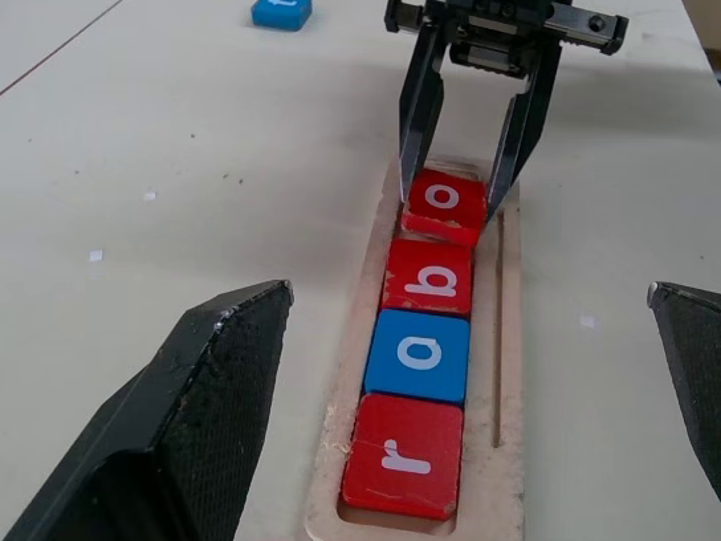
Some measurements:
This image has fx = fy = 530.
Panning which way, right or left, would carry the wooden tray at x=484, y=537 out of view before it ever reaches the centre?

Left.

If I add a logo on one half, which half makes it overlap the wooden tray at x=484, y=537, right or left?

Right.

